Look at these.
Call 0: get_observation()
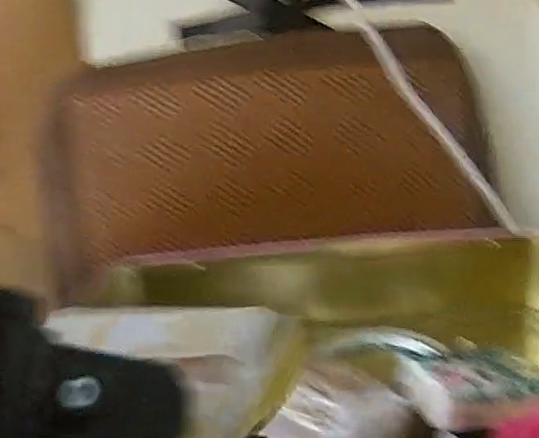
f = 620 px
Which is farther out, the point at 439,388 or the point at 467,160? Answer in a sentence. The point at 467,160 is the more distant one.
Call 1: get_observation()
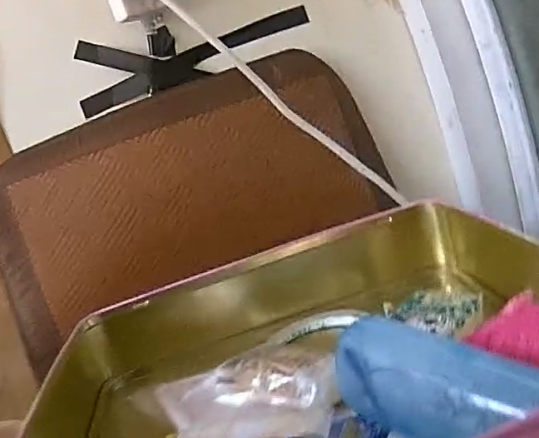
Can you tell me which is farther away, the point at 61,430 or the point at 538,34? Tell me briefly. The point at 538,34.
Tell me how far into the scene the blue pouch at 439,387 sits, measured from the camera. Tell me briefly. Maybe 24.9 cm.
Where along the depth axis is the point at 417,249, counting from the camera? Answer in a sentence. It's roughly 47.3 cm from the lens.
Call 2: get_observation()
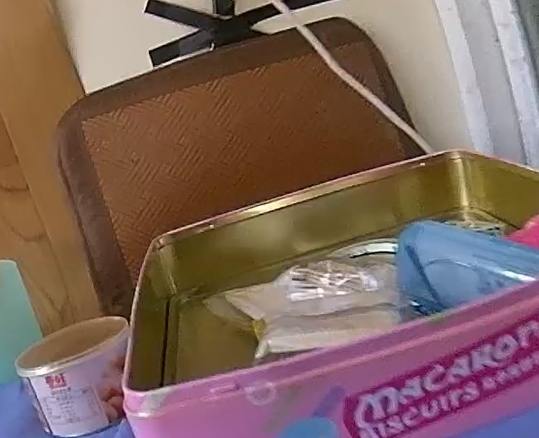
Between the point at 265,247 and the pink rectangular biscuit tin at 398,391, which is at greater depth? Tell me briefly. The point at 265,247.
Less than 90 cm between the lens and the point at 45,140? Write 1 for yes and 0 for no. 1
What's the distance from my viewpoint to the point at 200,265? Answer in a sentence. Its depth is about 53.6 cm.
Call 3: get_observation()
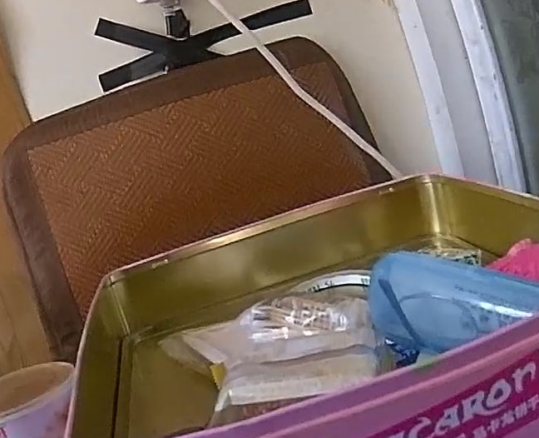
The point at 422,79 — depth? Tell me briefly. 64.4 cm.
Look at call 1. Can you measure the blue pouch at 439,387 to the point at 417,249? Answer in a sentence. I get 23.3 cm.
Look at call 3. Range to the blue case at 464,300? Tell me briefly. Approximately 29.6 cm.
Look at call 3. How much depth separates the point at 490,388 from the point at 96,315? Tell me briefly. Roughly 17.1 cm farther from the camera.
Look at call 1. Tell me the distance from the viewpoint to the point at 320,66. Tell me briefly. Estimated at 55.5 cm.
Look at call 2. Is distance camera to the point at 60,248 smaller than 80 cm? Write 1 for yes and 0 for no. 1
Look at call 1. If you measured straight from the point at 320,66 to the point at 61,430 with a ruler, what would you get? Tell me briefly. Estimated: 38.4 cm.
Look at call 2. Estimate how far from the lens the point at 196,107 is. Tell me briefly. Maybe 58.0 cm.
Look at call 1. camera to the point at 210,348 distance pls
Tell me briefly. Somewhere near 47.0 cm.
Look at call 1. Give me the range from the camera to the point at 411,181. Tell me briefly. 60.1 cm, roughly.
